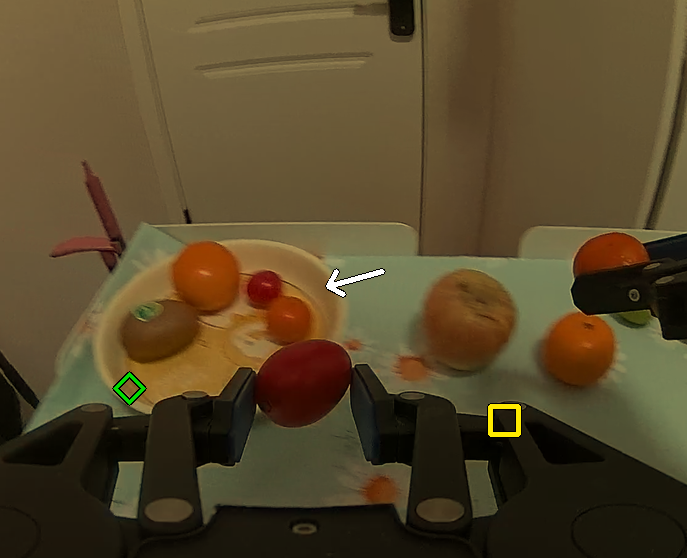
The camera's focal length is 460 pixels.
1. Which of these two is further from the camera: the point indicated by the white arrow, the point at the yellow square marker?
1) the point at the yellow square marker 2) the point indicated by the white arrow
2) the point indicated by the white arrow
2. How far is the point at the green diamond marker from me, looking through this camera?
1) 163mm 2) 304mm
2) 304mm
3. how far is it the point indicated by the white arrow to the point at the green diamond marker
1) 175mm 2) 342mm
1) 175mm
